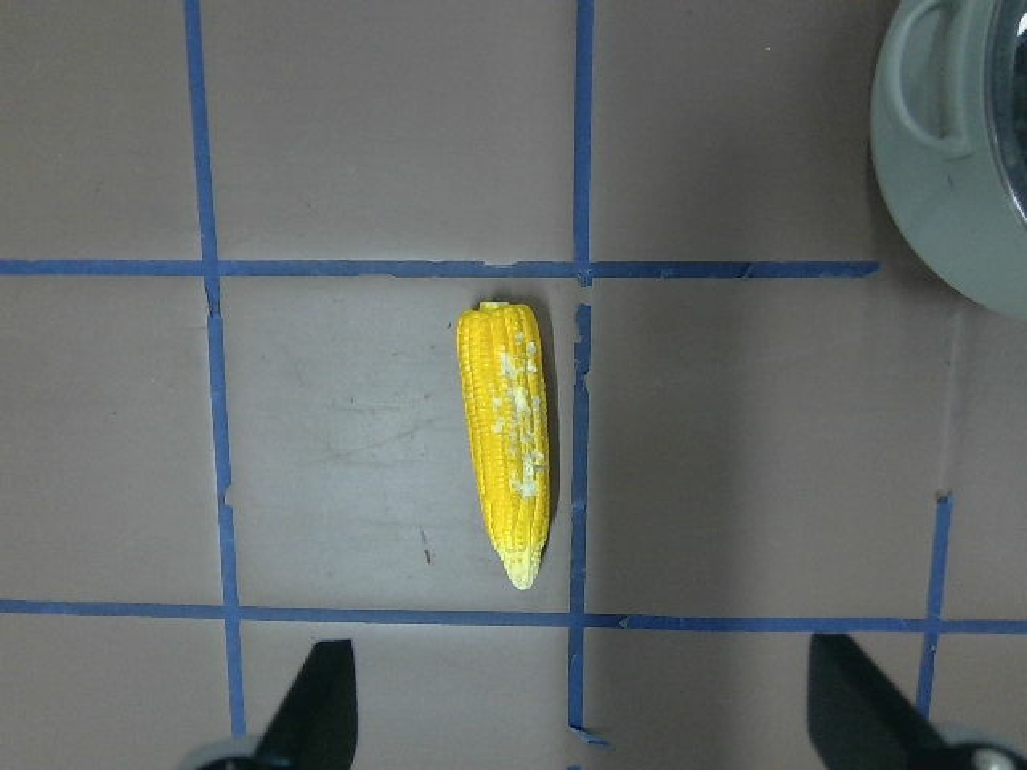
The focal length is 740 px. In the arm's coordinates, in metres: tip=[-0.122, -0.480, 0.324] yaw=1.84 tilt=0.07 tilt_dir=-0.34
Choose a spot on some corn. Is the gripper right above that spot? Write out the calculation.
Corn: at (498, 336)
Where the gripper would land: (557, 392)
Gap right in the picture ≈ -0.036 m
Gap up in the picture ≈ 0.040 m
Picture right, in the arm's axes = (cos(yaw), sin(yaw)) = (cos(1.84), sin(1.84)) = (-0.266, 0.964)
Picture up, in the arm's axes = (-sin(yaw), cos(yaw)) = (-0.964, -0.266)
Move = gap right × picture right + gap up × picture up = -0.036 × (-0.266, 0.964) + 0.040 × (-0.964, -0.266) = (-0.029, -0.045) m
New position = tip + move = (-0.122, -0.480) + (-0.029, -0.045) = (-0.151, -0.525) m
Length of the move = √((-0.029)² + (-0.045)²) = 0.054 m
Lined up (within 0.02 m)? 0.054 ≥ 0.02, so no
